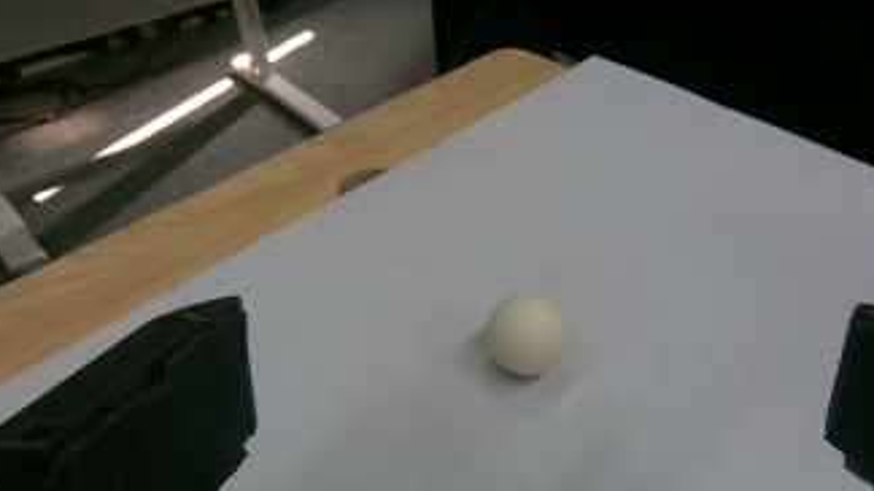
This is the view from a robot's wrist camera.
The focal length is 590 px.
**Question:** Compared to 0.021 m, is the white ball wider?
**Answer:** Yes.

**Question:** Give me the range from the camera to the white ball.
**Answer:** 0.268 m.

